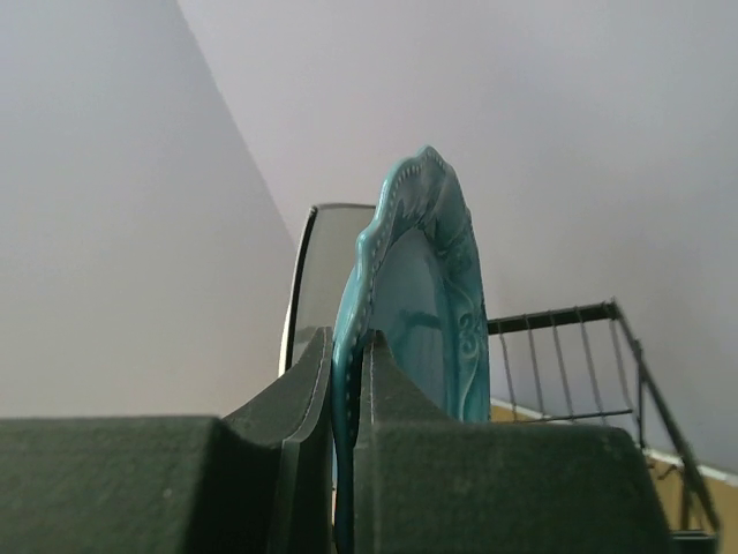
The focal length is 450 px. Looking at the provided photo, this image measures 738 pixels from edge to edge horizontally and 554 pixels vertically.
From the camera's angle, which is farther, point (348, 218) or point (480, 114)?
point (480, 114)

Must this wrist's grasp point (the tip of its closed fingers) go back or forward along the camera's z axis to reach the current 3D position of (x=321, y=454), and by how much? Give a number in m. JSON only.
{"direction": "back", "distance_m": 0.074}

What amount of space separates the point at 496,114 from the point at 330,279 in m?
0.322

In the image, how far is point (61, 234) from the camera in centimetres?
57.2

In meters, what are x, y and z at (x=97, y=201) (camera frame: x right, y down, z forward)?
(-0.366, -0.108, 0.596)

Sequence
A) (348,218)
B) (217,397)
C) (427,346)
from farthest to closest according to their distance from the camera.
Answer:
(217,397) > (348,218) > (427,346)

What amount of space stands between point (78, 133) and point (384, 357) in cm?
63.0

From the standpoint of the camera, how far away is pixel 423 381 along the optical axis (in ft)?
0.629

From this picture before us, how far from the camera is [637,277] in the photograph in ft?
1.537

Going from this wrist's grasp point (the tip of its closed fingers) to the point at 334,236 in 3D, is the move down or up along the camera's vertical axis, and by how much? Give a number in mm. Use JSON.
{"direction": "up", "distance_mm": 43}

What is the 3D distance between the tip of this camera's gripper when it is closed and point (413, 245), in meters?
0.056

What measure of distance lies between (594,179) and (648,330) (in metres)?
0.183

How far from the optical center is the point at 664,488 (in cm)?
49.3

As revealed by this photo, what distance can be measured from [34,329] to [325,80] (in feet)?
1.587

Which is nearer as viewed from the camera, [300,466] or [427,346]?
[300,466]

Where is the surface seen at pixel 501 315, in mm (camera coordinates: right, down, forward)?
(177, 45, 618)

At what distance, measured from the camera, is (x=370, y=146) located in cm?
58.8

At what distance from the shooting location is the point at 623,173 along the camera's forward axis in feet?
1.390

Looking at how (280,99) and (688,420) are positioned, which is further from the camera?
(280,99)

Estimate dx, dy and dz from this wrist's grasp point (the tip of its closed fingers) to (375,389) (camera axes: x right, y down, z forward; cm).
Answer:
(0.7, 0.3, -5.7)

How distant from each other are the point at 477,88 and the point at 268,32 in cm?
29.5

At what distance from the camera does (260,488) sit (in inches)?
1.91

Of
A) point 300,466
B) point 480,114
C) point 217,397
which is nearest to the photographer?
point 300,466

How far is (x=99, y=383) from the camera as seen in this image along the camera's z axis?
0.624 meters

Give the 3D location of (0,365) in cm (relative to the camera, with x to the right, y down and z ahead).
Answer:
(-45.2, 10.1, 54.3)

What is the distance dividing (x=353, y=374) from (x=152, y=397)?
0.669m

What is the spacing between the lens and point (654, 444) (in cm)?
54.6
